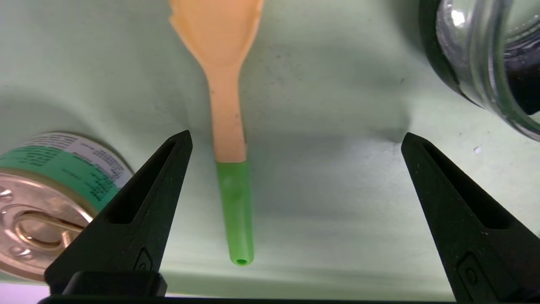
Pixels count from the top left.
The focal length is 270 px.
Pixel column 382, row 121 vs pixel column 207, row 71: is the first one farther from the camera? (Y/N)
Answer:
Y
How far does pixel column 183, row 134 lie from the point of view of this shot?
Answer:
120 millimeters
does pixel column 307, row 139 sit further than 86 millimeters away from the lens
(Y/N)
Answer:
Y
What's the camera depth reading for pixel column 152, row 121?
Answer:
123 millimeters
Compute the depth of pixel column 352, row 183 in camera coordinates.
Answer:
140 millimeters
